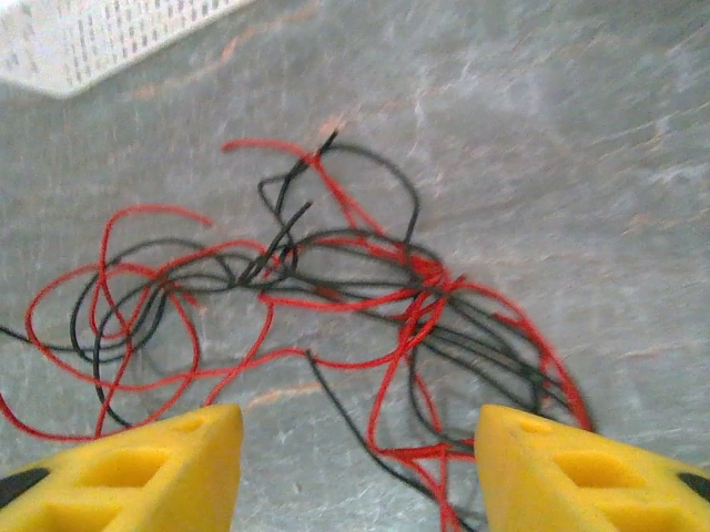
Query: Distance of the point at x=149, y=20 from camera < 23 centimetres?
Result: nope
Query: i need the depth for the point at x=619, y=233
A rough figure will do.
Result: Maybe 23 centimetres.
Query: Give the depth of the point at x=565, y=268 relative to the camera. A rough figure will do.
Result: It's 23 centimetres away.
